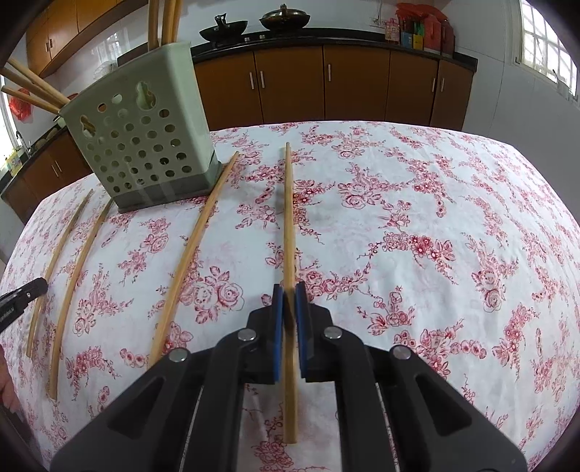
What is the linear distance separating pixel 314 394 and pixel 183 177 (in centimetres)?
19.9

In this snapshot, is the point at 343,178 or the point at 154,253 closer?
the point at 154,253

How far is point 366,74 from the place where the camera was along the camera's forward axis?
3.298 ft

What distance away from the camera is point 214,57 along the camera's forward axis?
87.5 centimetres

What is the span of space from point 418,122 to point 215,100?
1359 mm

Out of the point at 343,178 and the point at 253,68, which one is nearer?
the point at 343,178

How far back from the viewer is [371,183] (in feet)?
0.645

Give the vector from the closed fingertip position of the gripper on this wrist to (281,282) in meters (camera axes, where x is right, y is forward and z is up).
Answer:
(-0.006, 0.009, 0.008)

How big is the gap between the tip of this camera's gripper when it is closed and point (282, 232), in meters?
0.053

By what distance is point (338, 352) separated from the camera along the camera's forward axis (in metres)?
0.067

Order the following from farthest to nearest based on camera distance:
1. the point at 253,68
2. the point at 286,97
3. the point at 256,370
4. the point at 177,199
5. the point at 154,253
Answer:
1. the point at 286,97
2. the point at 253,68
3. the point at 177,199
4. the point at 154,253
5. the point at 256,370

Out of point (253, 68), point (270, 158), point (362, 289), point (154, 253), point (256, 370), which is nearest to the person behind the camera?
point (256, 370)

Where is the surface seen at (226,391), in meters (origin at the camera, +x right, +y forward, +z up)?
(-0.017, 0.049, -0.042)

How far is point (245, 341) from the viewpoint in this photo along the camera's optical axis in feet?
0.237

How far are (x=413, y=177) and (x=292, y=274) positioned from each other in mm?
165

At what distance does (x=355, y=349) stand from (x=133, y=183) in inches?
9.05

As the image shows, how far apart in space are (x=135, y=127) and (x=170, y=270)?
12.2cm

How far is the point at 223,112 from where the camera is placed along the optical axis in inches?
45.21

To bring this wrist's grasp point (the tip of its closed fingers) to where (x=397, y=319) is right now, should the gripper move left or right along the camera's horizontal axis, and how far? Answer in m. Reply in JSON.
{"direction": "right", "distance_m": 0.063}

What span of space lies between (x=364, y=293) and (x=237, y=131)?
0.276 meters

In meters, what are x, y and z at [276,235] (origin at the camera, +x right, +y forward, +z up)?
(-0.009, 0.163, 0.001)

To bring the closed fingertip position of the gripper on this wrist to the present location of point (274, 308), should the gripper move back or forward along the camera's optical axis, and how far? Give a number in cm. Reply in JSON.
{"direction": "back", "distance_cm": 3.5}

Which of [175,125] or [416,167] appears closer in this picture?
[175,125]

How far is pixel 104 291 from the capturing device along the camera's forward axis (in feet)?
0.449

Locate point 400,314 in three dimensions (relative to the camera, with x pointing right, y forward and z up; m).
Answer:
(0.067, 0.116, -0.046)

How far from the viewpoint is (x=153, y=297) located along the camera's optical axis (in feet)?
0.440

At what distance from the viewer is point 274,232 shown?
0.541ft
